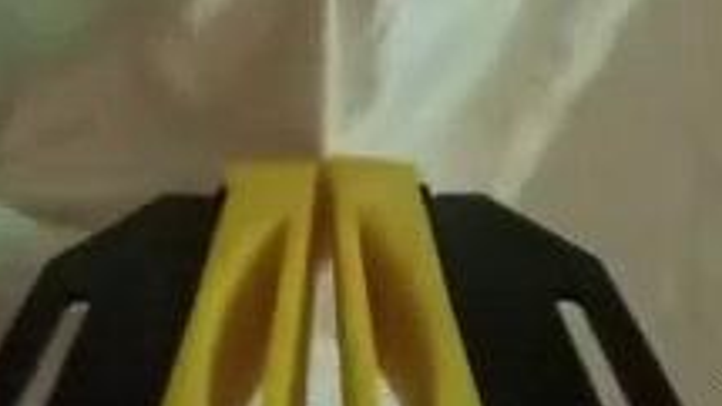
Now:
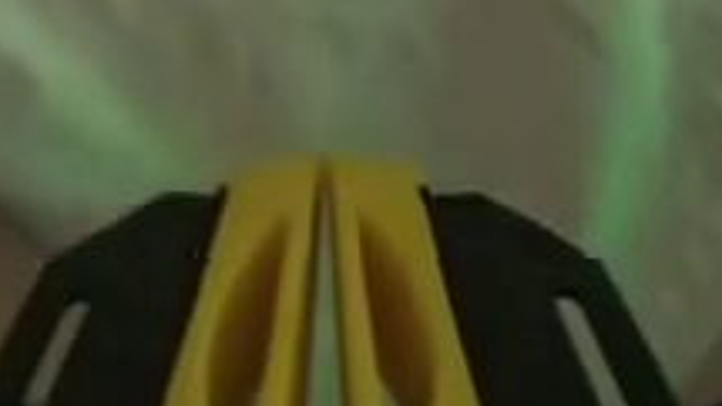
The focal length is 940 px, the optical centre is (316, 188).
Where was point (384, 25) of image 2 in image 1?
out of view
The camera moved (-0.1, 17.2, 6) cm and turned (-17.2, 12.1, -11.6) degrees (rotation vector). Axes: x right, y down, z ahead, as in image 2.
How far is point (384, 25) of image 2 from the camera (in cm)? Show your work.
Match in image 1: out of view, so can't triangulate
Estimated depth: about 20.8 cm
